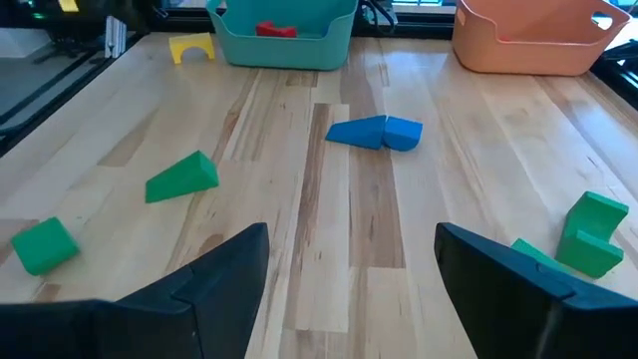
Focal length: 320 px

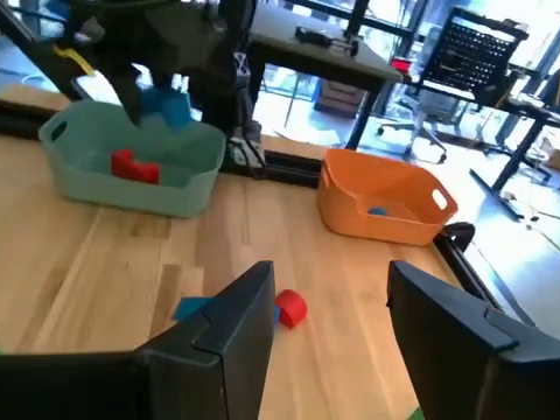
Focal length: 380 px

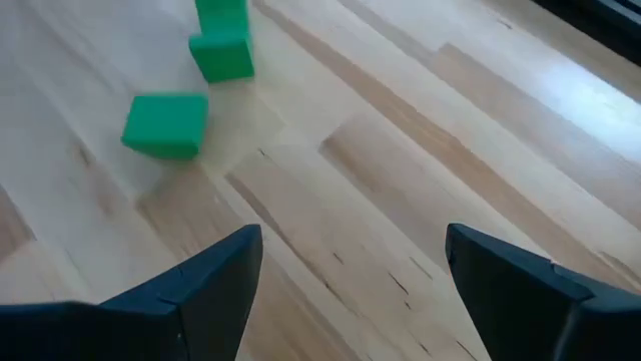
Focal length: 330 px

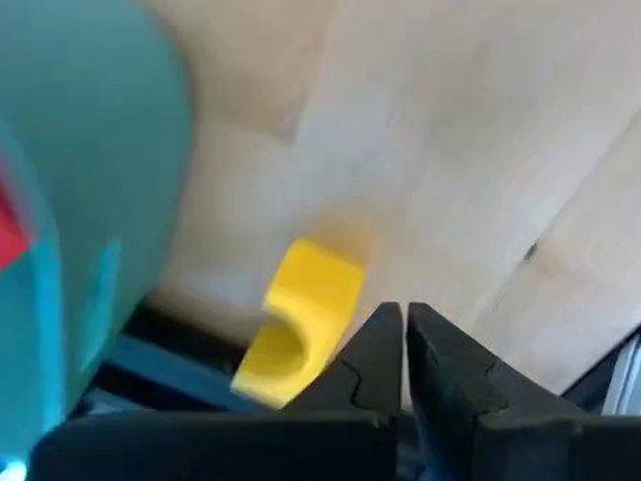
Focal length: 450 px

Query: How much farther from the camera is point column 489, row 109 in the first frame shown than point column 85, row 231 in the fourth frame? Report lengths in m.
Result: 0.288 m
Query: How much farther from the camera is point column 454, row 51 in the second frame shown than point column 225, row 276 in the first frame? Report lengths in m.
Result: 1.958 m
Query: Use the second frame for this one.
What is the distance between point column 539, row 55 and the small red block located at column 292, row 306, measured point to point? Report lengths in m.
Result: About 4.171 m
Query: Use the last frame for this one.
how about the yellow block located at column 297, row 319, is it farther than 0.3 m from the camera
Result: No
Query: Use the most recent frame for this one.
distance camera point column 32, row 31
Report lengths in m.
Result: About 0.104 m
